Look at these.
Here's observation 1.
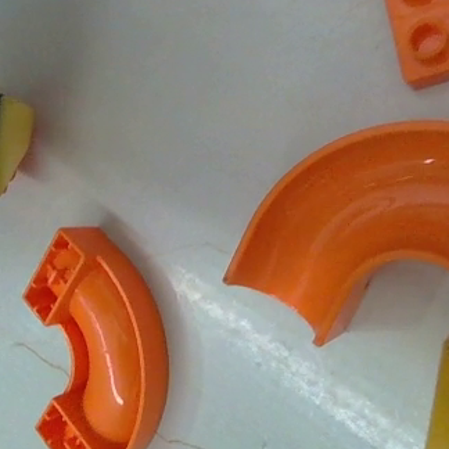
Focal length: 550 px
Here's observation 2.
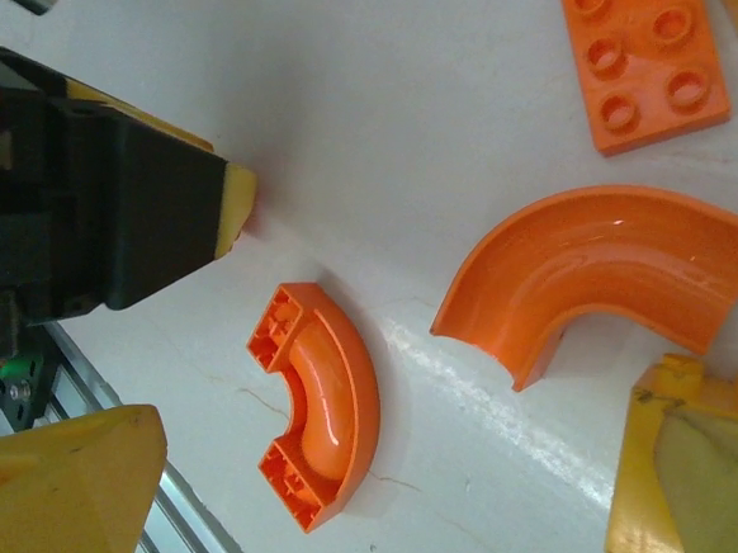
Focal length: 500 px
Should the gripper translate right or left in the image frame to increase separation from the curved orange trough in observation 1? Left.
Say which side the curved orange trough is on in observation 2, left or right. Right.
